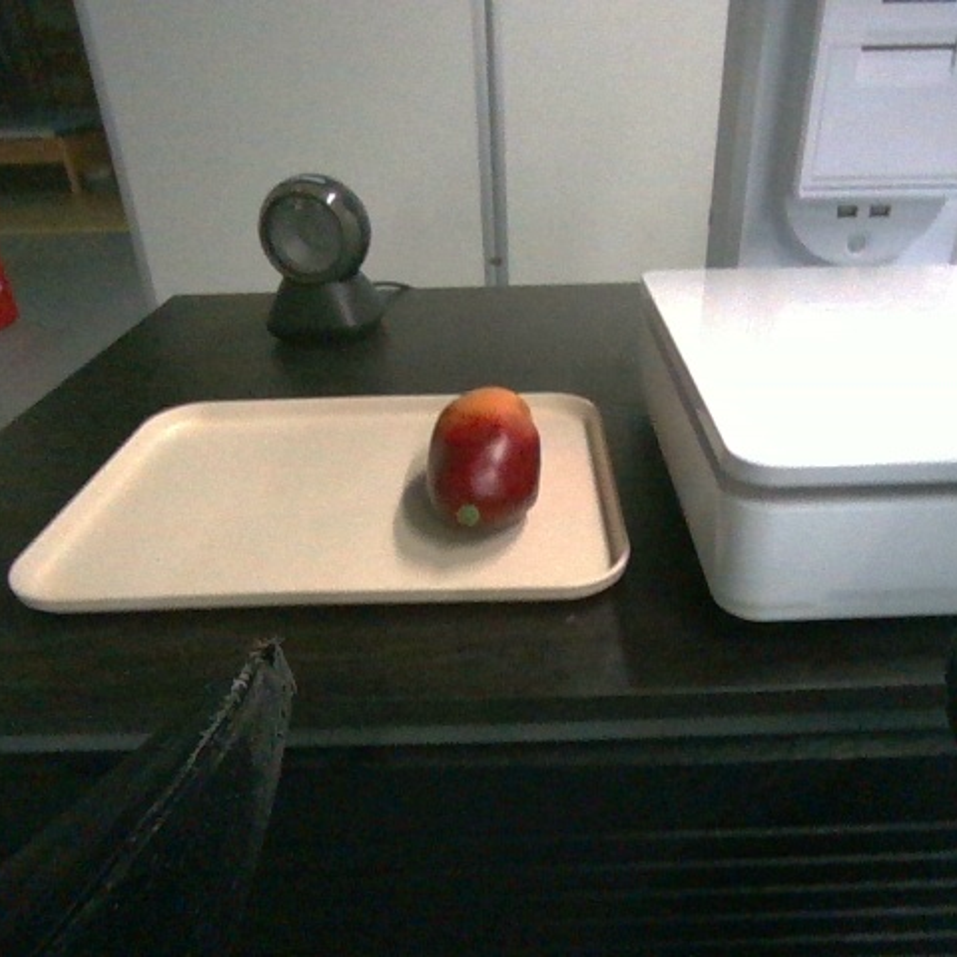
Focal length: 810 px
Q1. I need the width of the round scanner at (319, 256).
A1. about 3.3 in

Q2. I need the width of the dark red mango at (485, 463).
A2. about 2.3 in

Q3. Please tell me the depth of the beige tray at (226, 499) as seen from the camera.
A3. about 18.3 in

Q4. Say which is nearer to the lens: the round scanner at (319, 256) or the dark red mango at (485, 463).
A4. the dark red mango

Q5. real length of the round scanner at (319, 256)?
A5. about 5.2 in

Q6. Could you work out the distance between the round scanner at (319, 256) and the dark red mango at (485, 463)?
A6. about 14.6 in

